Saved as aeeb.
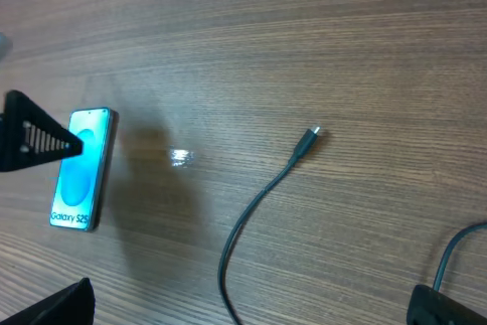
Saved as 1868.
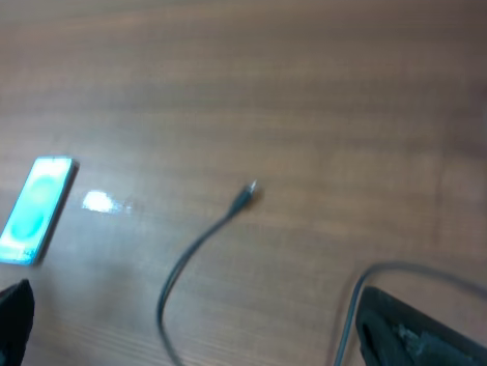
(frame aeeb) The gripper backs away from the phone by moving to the right.
